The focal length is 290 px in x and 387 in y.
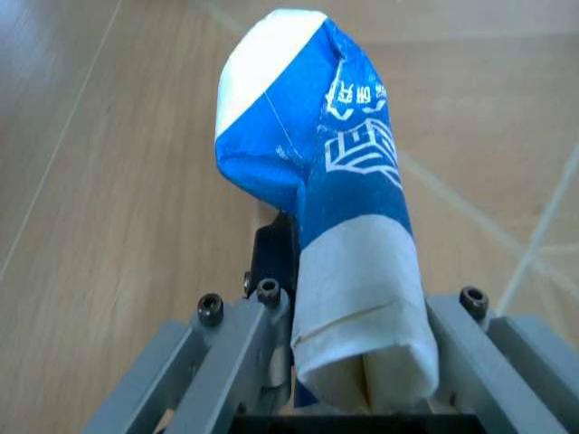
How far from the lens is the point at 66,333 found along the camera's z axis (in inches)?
5.78

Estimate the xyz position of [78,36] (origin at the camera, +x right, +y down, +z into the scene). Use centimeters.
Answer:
(-18.2, -12.0, 25.1)

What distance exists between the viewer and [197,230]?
0.544ft

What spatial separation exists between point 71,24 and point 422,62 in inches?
11.81

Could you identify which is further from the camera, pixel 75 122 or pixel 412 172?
pixel 75 122

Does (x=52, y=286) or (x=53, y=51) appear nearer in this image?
(x=52, y=286)

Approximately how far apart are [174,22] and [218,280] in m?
0.19

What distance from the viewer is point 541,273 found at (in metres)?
0.14

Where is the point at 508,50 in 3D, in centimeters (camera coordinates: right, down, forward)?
(16.1, -9.2, 20.9)

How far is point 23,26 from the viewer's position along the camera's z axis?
263mm

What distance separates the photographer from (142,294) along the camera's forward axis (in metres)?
0.15

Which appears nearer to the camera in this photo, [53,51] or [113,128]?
[113,128]

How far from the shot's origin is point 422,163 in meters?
0.17

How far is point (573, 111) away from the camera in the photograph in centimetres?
18.2

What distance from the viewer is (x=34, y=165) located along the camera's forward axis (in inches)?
7.65

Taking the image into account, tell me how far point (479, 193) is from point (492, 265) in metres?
0.03

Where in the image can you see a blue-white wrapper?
[329,180]

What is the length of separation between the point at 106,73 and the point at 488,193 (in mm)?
276
